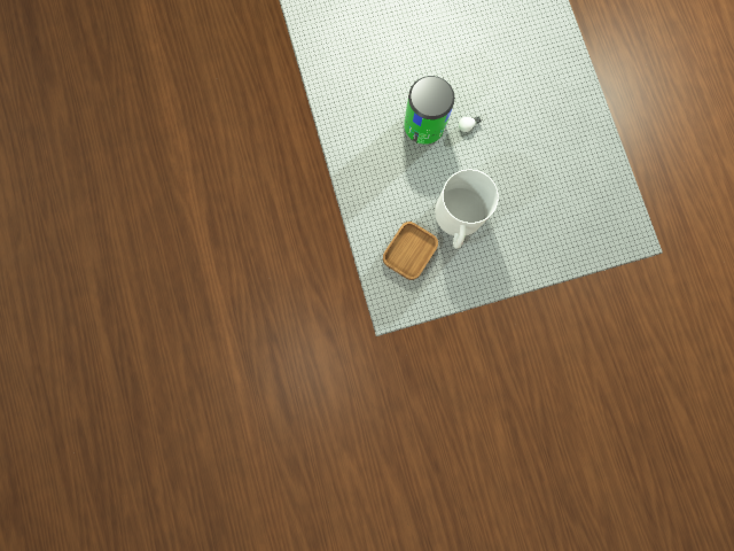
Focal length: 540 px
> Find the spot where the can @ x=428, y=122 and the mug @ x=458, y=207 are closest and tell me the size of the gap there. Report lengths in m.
0.090 m
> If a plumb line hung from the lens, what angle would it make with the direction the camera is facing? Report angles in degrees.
8 degrees
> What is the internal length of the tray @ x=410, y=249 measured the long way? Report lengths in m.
0.079 m
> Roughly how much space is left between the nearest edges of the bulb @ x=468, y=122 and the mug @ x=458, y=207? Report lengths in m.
0.101 m
